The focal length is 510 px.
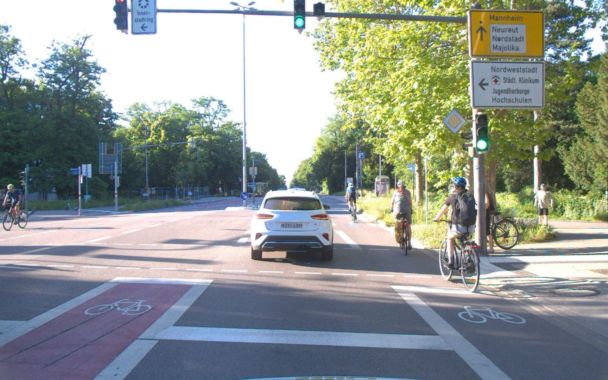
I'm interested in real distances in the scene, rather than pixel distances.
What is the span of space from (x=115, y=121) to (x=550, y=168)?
6244cm

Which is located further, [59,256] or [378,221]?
[378,221]

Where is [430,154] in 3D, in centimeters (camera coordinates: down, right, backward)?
(-100, 388, -1633)

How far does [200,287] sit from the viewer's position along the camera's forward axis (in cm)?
820

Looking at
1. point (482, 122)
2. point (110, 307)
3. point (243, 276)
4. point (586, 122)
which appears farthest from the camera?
point (586, 122)

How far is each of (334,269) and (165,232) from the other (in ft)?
30.7

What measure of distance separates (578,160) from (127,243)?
46184 mm

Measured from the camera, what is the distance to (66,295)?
24.6 feet

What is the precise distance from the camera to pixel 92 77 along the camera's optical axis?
2165 inches

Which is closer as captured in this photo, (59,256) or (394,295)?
(394,295)

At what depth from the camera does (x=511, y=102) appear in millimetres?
11768

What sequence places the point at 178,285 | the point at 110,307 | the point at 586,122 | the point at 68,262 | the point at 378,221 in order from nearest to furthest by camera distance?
the point at 110,307 < the point at 178,285 < the point at 68,262 < the point at 378,221 < the point at 586,122

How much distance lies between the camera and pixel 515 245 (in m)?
12.7

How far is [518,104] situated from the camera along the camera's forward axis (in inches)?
465

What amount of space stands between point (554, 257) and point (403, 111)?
16.3 feet

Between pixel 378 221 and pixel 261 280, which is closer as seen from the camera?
pixel 261 280

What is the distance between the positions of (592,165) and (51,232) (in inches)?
1563

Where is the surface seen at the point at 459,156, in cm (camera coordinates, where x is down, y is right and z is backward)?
(-87, 461, -1564)

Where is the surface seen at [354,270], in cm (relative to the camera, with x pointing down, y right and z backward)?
(156, 89, -999)

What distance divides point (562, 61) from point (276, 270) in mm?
11381

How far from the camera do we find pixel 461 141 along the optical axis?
13642mm

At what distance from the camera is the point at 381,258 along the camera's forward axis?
11.6 m

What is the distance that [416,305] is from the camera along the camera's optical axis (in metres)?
7.00
